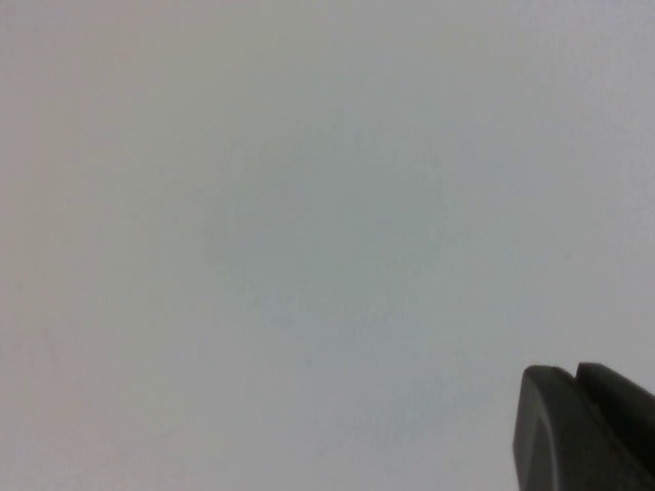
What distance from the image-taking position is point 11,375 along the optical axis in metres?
0.40

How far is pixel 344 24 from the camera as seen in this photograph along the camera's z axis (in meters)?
0.38

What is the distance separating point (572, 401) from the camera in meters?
0.10

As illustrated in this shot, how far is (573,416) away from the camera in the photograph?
0.303 feet

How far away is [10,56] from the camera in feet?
1.29

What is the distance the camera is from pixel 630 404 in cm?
9.7
